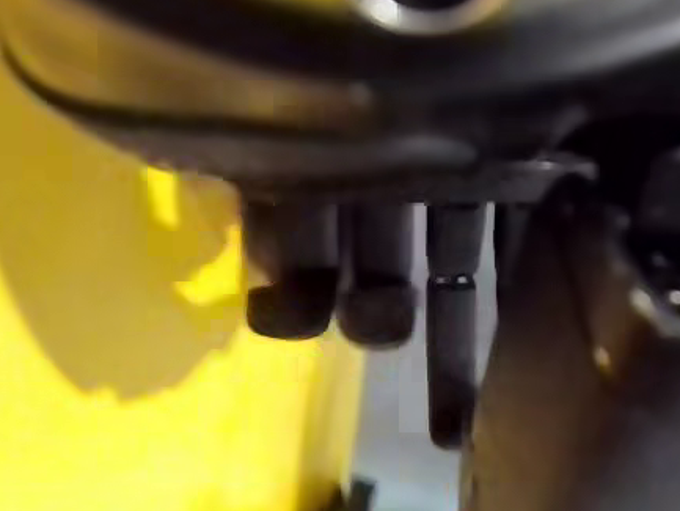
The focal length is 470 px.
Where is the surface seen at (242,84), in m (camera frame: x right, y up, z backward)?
(-0.010, 0.018, -0.052)

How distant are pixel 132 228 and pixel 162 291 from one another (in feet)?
0.045

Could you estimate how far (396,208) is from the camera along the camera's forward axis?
0.118 meters

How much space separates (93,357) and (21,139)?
0.122 feet

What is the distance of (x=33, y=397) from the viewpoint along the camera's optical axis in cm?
8.2

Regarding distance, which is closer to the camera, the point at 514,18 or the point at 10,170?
the point at 514,18

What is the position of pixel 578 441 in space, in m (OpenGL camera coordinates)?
(0.028, -0.022, -0.050)

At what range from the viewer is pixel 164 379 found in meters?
0.106

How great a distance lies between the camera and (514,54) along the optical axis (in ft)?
0.148

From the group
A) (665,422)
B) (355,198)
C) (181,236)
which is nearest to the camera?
(665,422)

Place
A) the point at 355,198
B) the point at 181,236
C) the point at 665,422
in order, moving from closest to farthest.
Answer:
1. the point at 665,422
2. the point at 355,198
3. the point at 181,236

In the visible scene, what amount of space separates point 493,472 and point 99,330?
0.073m

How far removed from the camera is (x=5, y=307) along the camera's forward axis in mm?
79

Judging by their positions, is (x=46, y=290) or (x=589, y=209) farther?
(x=46, y=290)

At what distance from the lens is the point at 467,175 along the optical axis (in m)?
0.059

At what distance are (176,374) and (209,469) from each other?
31 mm

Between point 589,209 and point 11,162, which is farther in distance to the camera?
point 11,162

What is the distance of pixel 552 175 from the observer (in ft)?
0.191

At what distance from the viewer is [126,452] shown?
0.100 m

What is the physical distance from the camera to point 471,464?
8.3cm

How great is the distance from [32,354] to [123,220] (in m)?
0.028

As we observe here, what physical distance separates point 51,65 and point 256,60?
0.024 metres

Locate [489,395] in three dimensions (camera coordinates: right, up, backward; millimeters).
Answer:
(23, -22, -69)
